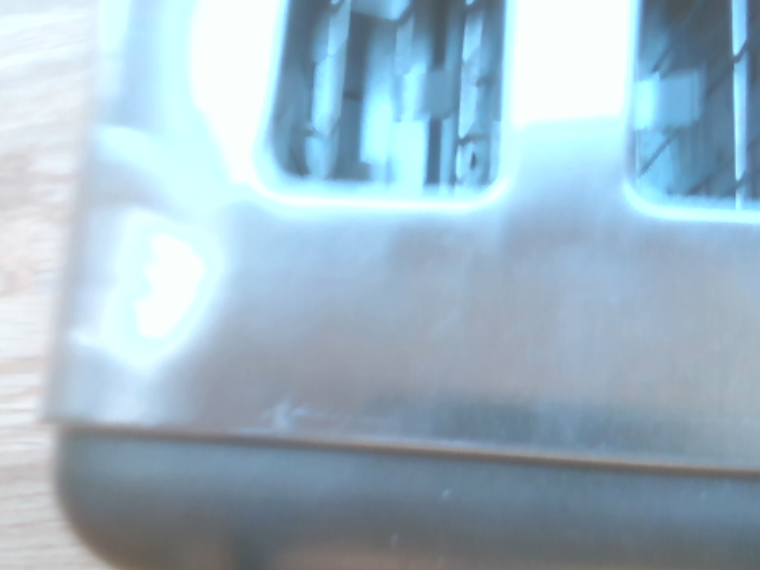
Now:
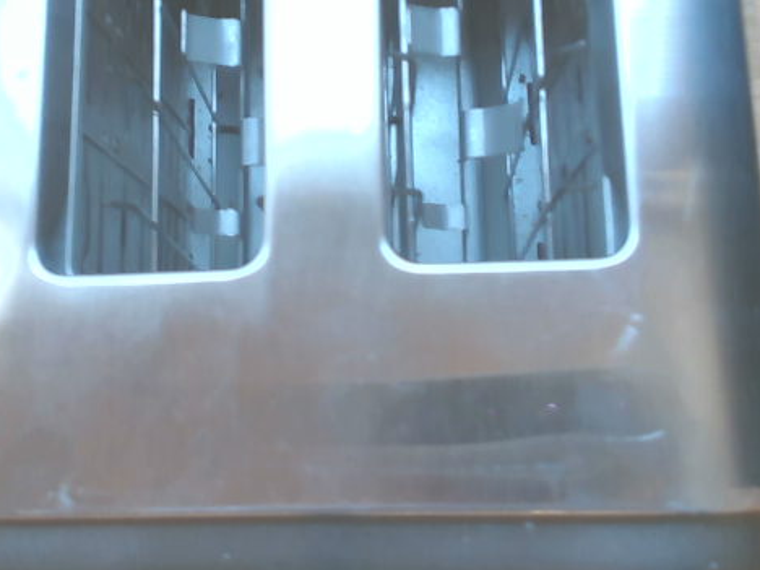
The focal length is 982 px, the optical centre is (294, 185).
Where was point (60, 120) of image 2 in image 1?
[305, 12]
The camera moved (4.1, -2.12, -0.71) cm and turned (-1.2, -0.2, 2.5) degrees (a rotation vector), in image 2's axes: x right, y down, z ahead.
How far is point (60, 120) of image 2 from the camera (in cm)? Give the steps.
Same point in image 1: (305, 12)
Lens distortion: small
Without the rotation = (305, 12) rotated by (1.2, 0.2, -2.5) degrees = (300, -10)
Parallax in x = 300 - 60 = 240 px
Pixels from centre = 300 - 294 = 6 px
Depth = (focal length * move right - pixels from centre * move ahead) / parallax = (982 * 4.1 - 6 * (-0.71)) / 240 = (4026.2 - (-4.26)) / 240 = 4030.46 / 240 = 16.8 cm
